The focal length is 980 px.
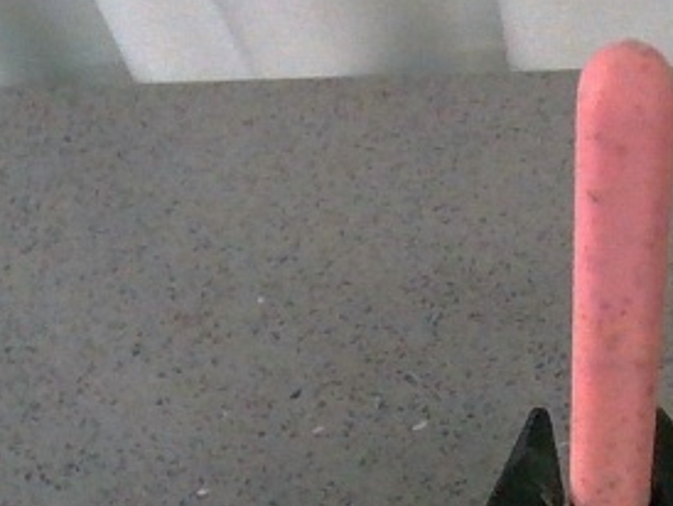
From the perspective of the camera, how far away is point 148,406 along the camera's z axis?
359 mm

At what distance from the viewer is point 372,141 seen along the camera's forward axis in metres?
0.43

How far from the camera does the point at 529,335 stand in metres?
0.34

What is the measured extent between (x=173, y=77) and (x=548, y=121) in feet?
0.64

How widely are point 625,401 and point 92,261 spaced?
0.36 meters

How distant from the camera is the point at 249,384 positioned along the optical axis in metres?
0.35

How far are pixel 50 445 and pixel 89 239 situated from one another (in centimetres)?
10.0

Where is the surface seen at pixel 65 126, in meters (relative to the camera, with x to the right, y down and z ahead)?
(-0.127, -0.061, 0.489)

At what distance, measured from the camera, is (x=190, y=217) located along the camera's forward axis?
422 mm

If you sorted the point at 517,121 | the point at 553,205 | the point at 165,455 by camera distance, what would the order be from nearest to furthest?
the point at 165,455 < the point at 553,205 < the point at 517,121

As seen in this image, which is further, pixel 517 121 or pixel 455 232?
pixel 517 121

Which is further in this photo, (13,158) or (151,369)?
(13,158)

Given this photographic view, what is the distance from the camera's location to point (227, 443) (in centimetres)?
33.9

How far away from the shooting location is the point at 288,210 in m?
0.41

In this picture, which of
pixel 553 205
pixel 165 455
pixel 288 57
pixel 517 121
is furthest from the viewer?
pixel 288 57

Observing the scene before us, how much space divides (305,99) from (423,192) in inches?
3.56

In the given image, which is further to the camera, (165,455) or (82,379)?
(82,379)

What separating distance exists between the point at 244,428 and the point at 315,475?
0.109ft

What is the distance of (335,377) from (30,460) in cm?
10.8

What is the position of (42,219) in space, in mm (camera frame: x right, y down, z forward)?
(-125, -15, 445)

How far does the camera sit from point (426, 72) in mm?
478

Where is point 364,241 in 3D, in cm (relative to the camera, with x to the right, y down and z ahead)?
(1.2, -0.5, 38.6)

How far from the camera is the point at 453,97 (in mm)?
433
